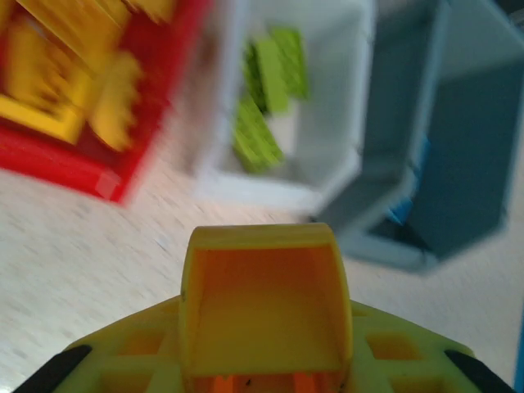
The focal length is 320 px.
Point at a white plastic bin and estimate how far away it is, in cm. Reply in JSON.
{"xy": [321, 138], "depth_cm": 28.1}
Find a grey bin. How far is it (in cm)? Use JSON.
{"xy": [448, 73], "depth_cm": 36.4}
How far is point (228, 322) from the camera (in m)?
0.062
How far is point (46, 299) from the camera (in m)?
0.219
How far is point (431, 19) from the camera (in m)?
0.242
